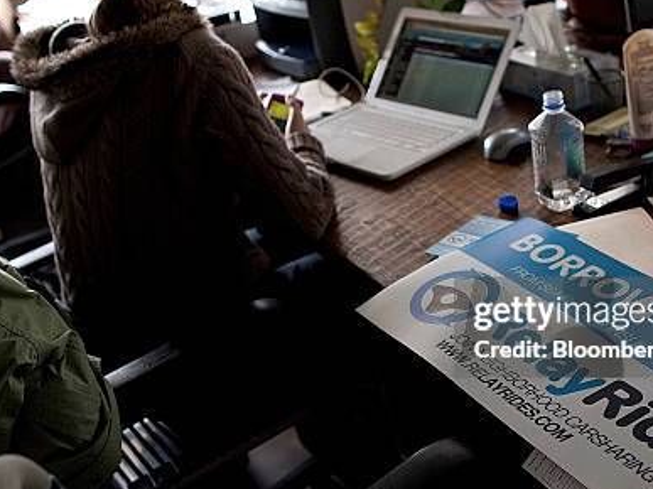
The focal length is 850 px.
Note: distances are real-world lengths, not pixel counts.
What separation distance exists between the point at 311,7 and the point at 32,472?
1549 mm

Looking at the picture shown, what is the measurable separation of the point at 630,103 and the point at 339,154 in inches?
20.3

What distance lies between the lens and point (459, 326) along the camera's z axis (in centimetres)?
103

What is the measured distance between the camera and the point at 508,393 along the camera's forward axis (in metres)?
0.92

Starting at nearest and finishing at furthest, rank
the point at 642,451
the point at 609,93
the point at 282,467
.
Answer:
the point at 642,451, the point at 609,93, the point at 282,467

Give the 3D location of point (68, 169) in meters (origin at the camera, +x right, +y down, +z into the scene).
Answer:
(-0.43, -0.13, 1.44)

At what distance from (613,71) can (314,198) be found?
66 centimetres

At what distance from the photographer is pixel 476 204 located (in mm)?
1328

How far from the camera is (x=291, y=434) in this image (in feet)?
6.85

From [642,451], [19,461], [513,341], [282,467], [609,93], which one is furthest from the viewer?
[282,467]

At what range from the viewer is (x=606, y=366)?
0.92m

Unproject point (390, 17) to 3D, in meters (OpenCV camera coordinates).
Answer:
(0.15, -0.54, 2.01)

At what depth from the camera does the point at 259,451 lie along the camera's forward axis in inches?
80.9

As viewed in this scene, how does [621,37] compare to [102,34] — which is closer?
[102,34]

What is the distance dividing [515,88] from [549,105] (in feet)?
1.33

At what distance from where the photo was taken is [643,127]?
139cm

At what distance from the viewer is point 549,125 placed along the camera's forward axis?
51.2 inches

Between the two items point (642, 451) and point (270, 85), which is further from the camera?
point (270, 85)

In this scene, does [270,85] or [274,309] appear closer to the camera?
[274,309]

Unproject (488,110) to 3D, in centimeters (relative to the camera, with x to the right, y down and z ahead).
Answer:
(30, -24, 153)

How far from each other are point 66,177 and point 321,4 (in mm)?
815

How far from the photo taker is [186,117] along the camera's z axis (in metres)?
1.32

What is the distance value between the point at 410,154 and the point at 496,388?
0.65 meters
